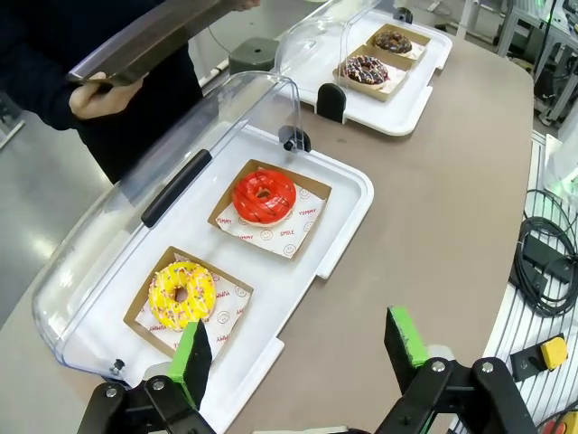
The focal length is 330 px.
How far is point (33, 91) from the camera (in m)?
0.353
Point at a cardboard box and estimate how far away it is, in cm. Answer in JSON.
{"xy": [141, 298], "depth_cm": 41.9}
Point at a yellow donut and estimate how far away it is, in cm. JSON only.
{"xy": [187, 276], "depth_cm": 41.6}
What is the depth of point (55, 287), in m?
0.272
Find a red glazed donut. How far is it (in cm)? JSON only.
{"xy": [265, 194], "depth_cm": 49.5}
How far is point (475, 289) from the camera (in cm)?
42.4
